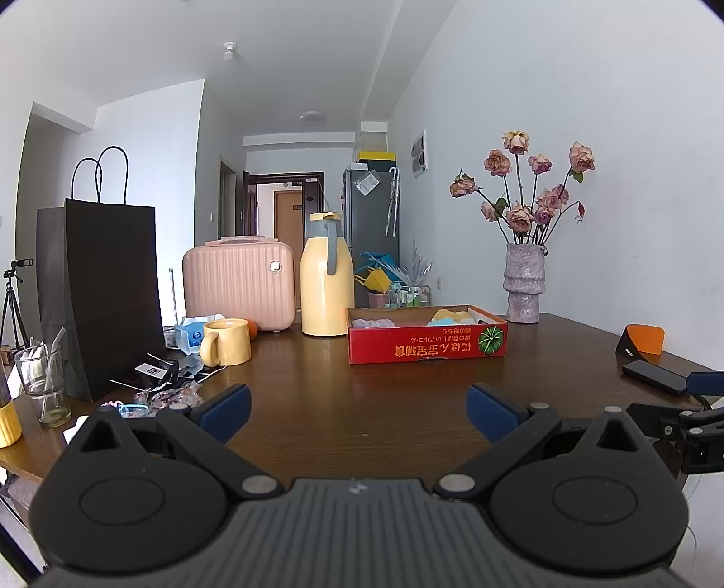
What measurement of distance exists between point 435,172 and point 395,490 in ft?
8.30

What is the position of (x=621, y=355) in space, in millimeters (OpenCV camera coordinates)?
(590, 121, 589)

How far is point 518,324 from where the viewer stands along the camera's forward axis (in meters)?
0.93

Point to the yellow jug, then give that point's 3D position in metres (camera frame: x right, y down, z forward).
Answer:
[326,279], at (-0.082, -0.055, 0.823)

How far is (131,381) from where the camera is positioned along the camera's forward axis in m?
0.48

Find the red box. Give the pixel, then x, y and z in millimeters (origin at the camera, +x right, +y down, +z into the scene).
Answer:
[427,346], at (129, 86, 638)

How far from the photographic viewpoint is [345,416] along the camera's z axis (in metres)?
0.44

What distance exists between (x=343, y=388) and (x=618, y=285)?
2.694 feet

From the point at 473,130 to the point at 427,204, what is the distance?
3.149 ft

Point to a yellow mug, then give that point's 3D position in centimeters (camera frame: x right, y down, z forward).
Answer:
(229, 341), at (-25.3, 7.7, 61.7)

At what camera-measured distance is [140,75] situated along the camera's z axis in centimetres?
213.9

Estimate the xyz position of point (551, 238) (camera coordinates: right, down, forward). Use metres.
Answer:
(0.699, -0.231, 1.082)

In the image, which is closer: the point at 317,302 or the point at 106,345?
the point at 106,345

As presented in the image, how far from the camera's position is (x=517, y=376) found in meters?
0.55

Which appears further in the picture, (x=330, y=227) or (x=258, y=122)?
(x=258, y=122)

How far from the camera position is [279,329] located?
87.7 cm

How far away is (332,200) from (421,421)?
16.185 feet

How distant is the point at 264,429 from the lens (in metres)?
0.40

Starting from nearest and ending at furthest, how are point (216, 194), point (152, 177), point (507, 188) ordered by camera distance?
point (507, 188) < point (152, 177) < point (216, 194)

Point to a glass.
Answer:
(44, 384)

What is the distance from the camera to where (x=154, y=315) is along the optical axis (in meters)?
0.60

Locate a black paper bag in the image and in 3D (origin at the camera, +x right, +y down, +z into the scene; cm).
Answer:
(101, 290), at (-43.1, -1.9, 44.2)
